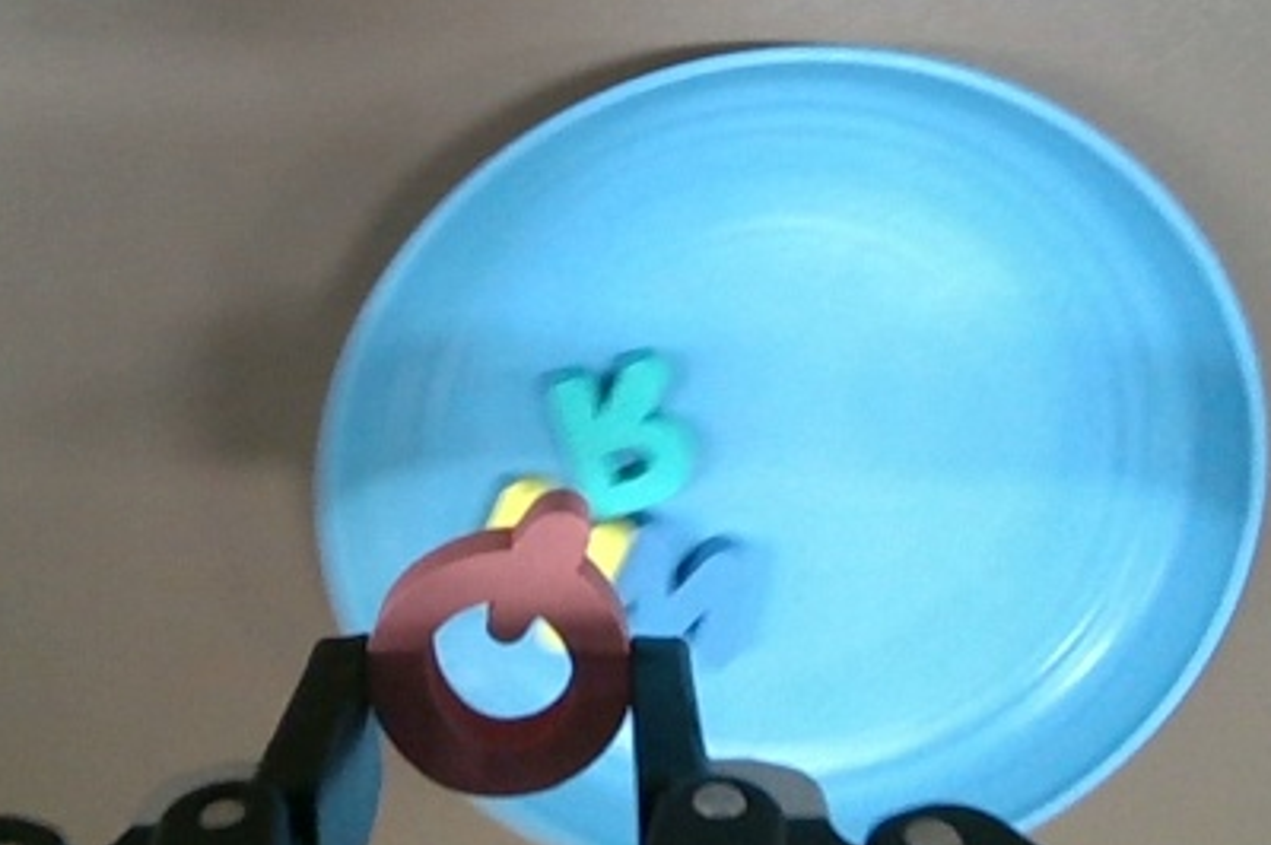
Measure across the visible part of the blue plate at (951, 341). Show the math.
True size ≈ 19.0 cm
Opposite edges: (407, 242), (1240, 589)
Size in pixels = √((1240 − 407)² + (589 − 242)²) = 902 px
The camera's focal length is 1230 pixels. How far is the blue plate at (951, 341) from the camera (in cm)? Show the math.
Depth = focal length × true size / size in pixels = 1230 × 19.0 / 902 = 25.9 cm
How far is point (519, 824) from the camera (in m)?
0.281
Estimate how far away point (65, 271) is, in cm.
27.0
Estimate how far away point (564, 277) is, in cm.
26.2
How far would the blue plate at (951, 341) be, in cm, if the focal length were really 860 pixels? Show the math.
Depth = focal length × true size / size in pixels = 860 × 19.0 / 902 = 18.1 cm
